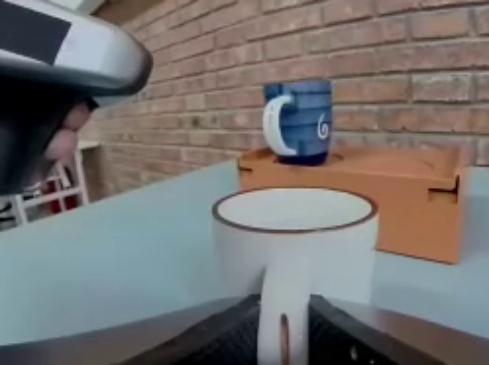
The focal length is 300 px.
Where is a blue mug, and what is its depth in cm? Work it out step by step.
Pixel: (295, 124)
Edge pixels: (298, 81), (298, 163)
Apparent span = 163 − 81 = 82 px
Physical span ≈ 8.6 cm
Depth = focal length × physical span ÷ apparent span = 300 × 8.6 ÷ 82 = 31.5 cm
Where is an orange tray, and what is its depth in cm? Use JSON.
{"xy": [399, 199], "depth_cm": 24.0}
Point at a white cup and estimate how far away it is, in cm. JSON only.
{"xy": [295, 242], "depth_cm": 11.4}
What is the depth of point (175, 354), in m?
0.064
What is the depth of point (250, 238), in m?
0.116
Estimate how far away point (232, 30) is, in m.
0.776
